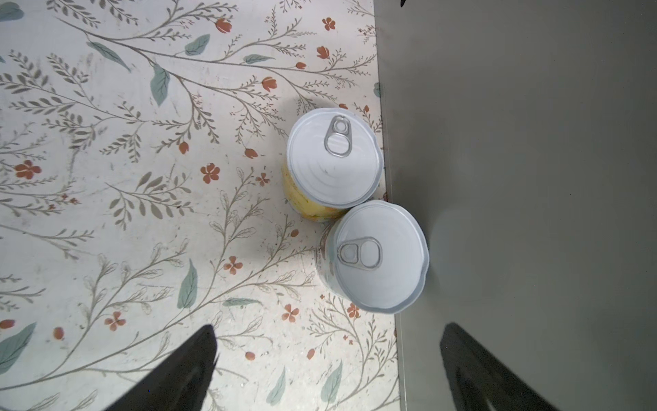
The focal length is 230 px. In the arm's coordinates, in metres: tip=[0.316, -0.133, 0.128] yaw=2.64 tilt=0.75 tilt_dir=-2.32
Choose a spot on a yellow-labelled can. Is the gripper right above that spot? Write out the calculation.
Yellow-labelled can: at (334, 156)
Going straight down, the gripper lands at: (297, 303)
Error right in the image ≈ 0.018 m
Error up in the image ≈ 0.103 m
Image right, in the arm's axes = (cos(yaw), sin(yaw)) = (cos(2.64), sin(2.64)) = (-0.877, 0.481)
Image up, in the arm's axes = (-sin(yaw), cos(yaw)) = (-0.481, -0.877)
Move = error right * image right + error up * image up = 0.018 * (-0.877, 0.481) + 0.103 * (-0.481, -0.877) = (-0.065, -0.082) m
Target = tip + move = (0.316, -0.133) + (-0.065, -0.082) = (0.251, -0.215) m
Distance to move = sqrt((-0.065)^2 + (-0.082)^2) = 0.105 m
Lined up (within 0.02 m)? 0.105 >= 0.02, so no
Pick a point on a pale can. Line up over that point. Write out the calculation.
Pale can: at (380, 256)
Going straight down, the gripper lands at: (297, 303)
Error right in the image ≈ 0.051 m
Error up in the image ≈ 0.035 m
Image right, in the arm's axes = (cos(yaw), sin(yaw)) = (cos(2.64), sin(2.64)) = (-0.877, 0.481)
Image up, in the arm's axes = (-sin(yaw), cos(yaw)) = (-0.481, -0.877)
Move = error right * image right + error up * image up = 0.051 * (-0.877, 0.481) + 0.035 * (-0.481, -0.877) = (-0.062, -0.006) m
Target = tip + move = (0.316, -0.133) + (-0.062, -0.006) = (0.254, -0.139) m
Distance to move = sqrt((-0.062)^2 + (-0.006)^2) = 0.062 m
Already lined up (within 0.02 m)? 0.062 >= 0.02, so no
